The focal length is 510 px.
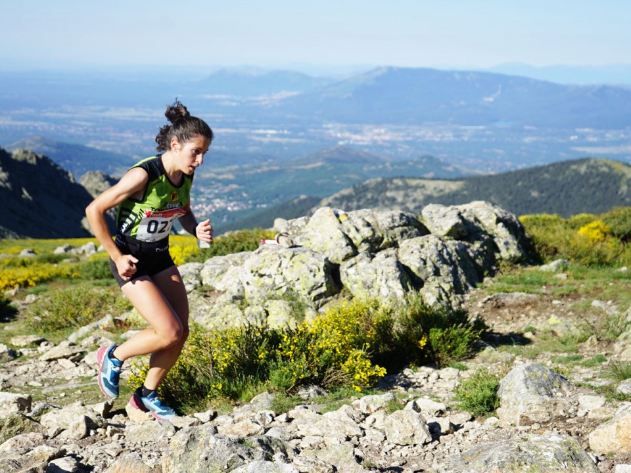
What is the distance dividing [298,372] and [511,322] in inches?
201

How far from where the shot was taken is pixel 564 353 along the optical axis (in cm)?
776

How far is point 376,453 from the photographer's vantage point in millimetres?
4667

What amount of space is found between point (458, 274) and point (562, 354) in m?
3.56

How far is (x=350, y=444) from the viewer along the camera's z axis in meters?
4.56

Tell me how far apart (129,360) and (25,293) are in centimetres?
791

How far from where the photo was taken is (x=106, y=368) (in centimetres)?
550

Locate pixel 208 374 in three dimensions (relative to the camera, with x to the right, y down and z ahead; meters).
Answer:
(-1.33, 1.73, 6.33)

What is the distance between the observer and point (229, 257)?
40.8ft

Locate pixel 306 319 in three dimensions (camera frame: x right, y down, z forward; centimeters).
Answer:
(-16, 146, 898)

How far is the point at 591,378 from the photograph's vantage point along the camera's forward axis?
6300mm

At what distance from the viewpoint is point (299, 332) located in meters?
7.15

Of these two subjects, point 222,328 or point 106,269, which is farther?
point 106,269

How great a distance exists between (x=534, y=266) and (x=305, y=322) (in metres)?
8.09

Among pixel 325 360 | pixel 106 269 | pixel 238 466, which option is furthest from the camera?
pixel 106 269

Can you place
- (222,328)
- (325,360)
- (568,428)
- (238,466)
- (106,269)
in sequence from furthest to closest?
(106,269), (222,328), (325,360), (568,428), (238,466)

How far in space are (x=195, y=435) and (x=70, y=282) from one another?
12759 millimetres

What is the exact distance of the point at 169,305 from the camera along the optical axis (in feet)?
17.2

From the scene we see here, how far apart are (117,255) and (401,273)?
20.1ft

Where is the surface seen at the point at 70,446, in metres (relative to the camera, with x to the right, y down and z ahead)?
(-2.32, 1.99, 4.78)

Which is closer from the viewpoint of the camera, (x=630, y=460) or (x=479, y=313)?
(x=630, y=460)

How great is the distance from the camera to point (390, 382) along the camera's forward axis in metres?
6.88

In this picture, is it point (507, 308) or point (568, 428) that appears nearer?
point (568, 428)
